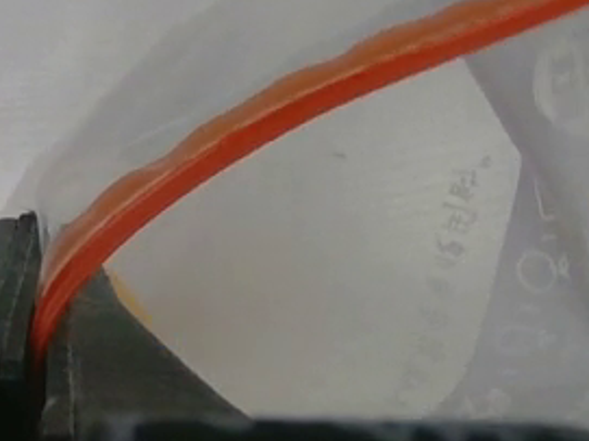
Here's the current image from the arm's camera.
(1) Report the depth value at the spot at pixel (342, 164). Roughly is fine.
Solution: 16 inches
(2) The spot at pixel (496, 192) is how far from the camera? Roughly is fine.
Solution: 17 inches
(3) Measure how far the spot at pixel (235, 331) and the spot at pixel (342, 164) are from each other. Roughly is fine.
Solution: 3 inches
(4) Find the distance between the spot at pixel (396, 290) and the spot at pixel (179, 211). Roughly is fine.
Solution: 4 inches
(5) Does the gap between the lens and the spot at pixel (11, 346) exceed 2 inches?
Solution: yes
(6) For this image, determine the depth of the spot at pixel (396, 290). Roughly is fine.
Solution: 16 inches
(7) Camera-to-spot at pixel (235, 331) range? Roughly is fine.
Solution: 15 inches
